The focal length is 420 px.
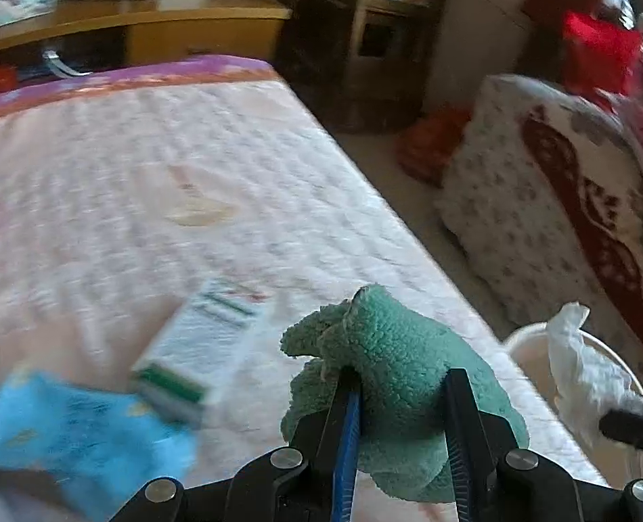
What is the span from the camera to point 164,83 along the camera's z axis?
0.571m

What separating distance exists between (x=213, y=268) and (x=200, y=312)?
0.080m

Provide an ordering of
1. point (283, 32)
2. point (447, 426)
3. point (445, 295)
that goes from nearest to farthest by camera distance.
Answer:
point (447, 426) < point (445, 295) < point (283, 32)

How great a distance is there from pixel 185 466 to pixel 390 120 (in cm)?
149.0

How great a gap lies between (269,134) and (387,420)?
1.500 ft

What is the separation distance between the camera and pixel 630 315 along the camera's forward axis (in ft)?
1.943

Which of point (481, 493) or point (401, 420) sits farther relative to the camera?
point (401, 420)

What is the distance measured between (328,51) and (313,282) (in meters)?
1.275

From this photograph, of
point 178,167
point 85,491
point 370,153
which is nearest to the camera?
point 85,491

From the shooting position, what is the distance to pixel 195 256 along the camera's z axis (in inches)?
13.53

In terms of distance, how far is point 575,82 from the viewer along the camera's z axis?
2.775 feet

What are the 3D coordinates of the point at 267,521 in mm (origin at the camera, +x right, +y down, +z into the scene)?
(-11, 42, 59)

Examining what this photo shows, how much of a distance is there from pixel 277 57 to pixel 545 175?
1305 mm

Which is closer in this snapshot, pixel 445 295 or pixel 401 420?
pixel 401 420

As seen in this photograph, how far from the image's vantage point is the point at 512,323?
95.5 cm

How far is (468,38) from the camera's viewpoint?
1.390 metres

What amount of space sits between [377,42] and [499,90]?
0.689 metres

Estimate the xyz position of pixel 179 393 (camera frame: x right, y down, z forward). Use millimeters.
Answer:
(-80, 70, 211)

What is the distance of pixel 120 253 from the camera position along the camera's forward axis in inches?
13.03

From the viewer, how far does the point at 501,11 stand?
131.7 centimetres

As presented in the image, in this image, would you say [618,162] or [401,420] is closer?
[401,420]

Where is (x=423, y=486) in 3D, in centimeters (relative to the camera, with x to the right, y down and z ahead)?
(3.2, 7.7, 12.4)

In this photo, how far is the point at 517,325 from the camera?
94.0 centimetres
